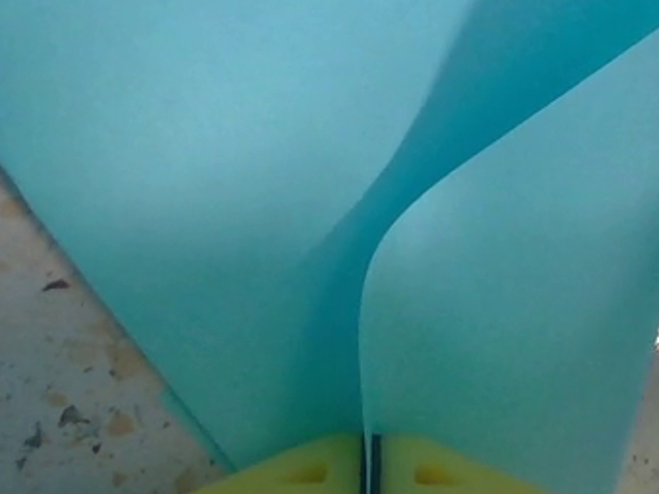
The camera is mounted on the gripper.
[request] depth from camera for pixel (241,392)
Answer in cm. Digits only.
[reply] 8.8
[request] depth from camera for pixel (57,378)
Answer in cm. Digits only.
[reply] 7.9
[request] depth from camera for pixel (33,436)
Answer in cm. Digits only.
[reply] 7.9
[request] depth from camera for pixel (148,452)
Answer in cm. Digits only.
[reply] 8.5
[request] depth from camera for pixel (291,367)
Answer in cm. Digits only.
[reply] 9.0
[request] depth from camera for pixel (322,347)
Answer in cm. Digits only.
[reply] 9.1
